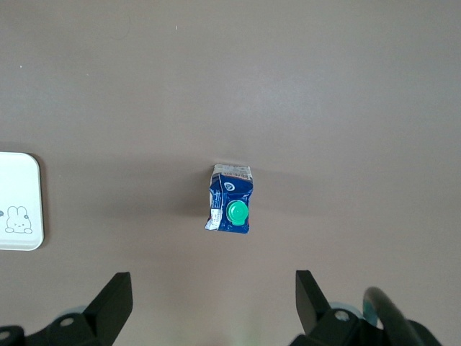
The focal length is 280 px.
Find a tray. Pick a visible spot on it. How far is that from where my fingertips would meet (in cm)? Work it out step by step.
Where the fingertips would meet: at (213, 275), depth ≈ 16.4 cm
Tray: at (17, 201), depth ≈ 60.9 cm
Forward = object depth - fingertip depth = 60.9 - 16.4 = 44.5 cm
Right of the fingertips ≈ -46.2 cm
Down from the fingertips ≈ 0.1 cm
Total distance = √(forward² + right² + down²) = √(44.5² + (-46.2)² + 0.1²) = 64.1 cm
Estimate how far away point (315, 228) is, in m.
0.63
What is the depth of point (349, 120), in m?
0.58
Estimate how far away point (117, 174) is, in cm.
60.5
